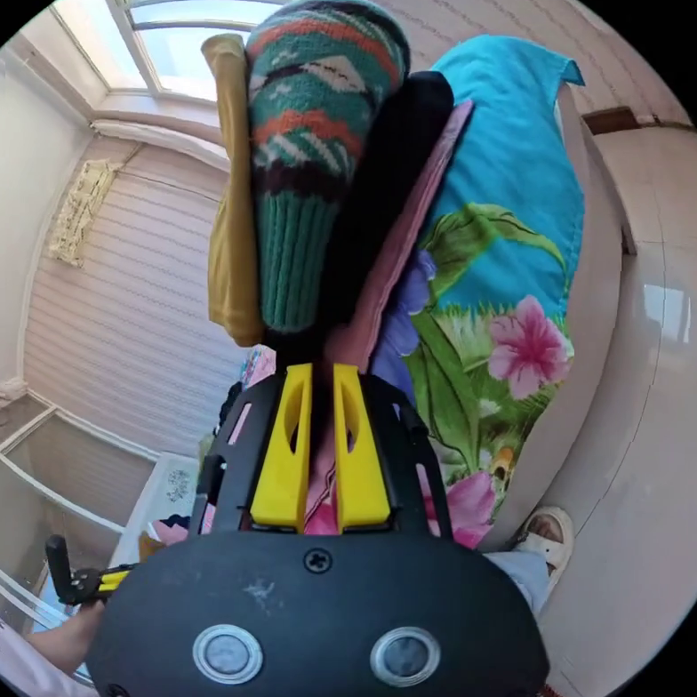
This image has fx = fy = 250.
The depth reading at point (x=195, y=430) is 67.9 in.
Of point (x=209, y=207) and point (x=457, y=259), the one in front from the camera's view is point (x=457, y=259).
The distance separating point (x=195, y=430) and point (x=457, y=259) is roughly 85.5 in.
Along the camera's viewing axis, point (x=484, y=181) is 5.5 in out.
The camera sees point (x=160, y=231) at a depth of 47.8 in.
